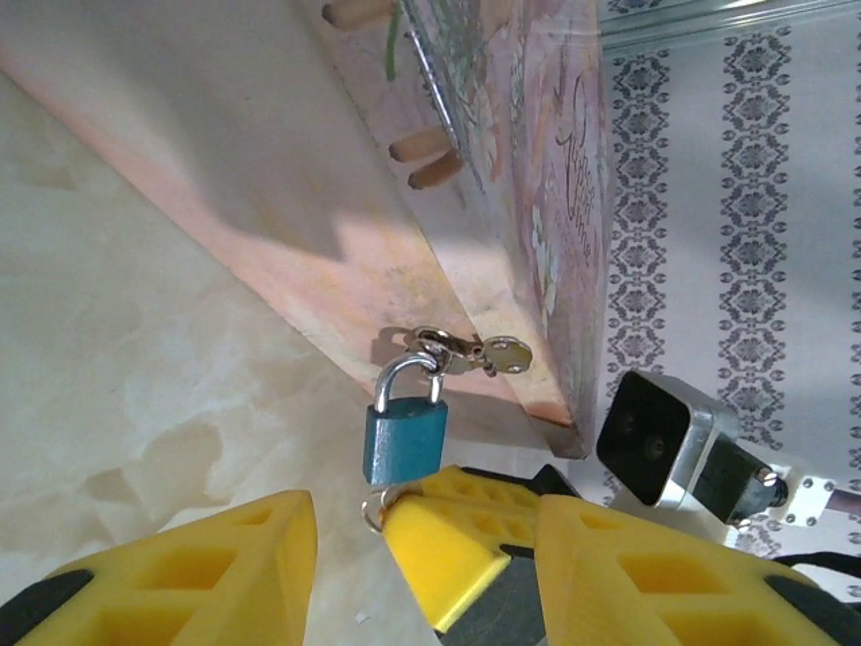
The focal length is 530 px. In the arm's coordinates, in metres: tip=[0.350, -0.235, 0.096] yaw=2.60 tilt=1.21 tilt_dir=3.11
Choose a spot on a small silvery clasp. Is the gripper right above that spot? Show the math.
Small silvery clasp: pixel (464, 353)
Going straight down, the gripper lands at: (119, 472)
Error right in the picture ≈ 0.062 m
Error up in the picture ≈ 0.028 m
Picture right, in the arm's axes = (cos(yaw), sin(yaw)) = (cos(2.60), sin(2.60)) = (-0.857, 0.516)
Picture up, in the arm's axes = (-sin(yaw), cos(yaw)) = (-0.516, -0.857)
Move = error right × picture right + error up × picture up = 0.062 × (-0.857, 0.516) + 0.028 × (-0.516, -0.857) = (-0.068, 0.008) m
Target = tip + move = (0.350, -0.235) + (-0.068, 0.008) = (0.282, -0.227) m
Length of the move = √((-0.068)² + 0.008²) = 0.068 m
Lined up (within 0.02 m)? 0.068 ≥ 0.02, so no
